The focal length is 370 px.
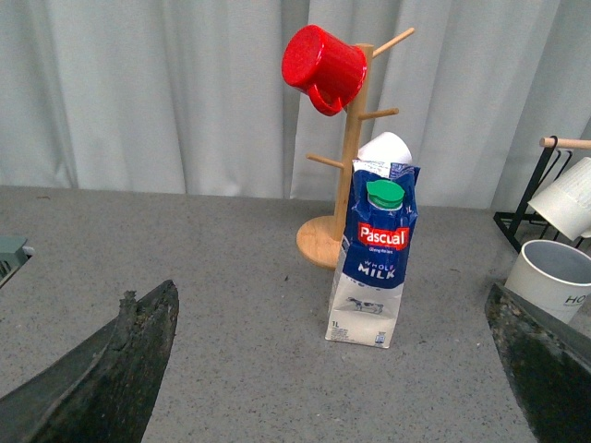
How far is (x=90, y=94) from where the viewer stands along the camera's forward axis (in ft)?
1.962

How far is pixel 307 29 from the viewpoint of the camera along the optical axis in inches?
15.24

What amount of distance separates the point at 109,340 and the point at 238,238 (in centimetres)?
51.7

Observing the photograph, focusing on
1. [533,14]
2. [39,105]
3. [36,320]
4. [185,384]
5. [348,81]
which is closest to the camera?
[185,384]

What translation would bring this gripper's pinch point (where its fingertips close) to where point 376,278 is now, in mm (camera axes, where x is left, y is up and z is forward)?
(-66, -29, 245)

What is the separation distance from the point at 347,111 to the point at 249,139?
0.744 feet

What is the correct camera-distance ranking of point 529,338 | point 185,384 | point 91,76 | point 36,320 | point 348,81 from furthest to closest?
1. point 91,76
2. point 36,320
3. point 348,81
4. point 185,384
5. point 529,338

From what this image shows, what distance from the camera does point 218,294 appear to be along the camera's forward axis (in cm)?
48.3

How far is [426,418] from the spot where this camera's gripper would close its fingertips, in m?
0.330

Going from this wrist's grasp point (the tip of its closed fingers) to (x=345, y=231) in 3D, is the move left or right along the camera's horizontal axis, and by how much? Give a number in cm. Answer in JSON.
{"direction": "right", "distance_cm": 4.0}

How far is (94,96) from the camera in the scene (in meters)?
0.600

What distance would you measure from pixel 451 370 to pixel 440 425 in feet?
0.229

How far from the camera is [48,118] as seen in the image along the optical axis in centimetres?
63.8

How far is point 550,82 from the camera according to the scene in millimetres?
599

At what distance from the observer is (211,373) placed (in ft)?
1.270

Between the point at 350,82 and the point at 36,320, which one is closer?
the point at 350,82

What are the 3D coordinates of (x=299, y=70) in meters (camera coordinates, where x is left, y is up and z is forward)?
(-0.005, 0.166, 0.387)

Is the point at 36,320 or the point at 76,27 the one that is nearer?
the point at 36,320

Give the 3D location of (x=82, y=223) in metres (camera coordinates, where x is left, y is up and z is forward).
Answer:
(0.347, 0.007, 0.598)

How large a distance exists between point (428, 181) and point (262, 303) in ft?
1.335

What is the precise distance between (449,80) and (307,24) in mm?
242

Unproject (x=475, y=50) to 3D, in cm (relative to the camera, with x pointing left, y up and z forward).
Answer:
(-27.5, 27.1, 55.8)

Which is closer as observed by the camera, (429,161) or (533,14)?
(533,14)

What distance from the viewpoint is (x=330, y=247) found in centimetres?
56.2

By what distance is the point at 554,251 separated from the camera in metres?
0.458

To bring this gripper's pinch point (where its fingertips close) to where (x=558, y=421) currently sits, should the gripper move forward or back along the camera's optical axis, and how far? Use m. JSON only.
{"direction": "back", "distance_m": 0.026}

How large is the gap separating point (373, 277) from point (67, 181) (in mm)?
631
